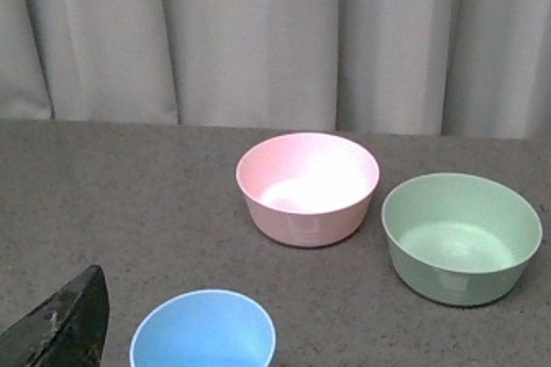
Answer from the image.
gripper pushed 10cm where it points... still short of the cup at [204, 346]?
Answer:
Yes
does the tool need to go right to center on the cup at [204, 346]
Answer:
No
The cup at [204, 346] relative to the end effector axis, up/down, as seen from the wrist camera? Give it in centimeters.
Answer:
23.6cm down
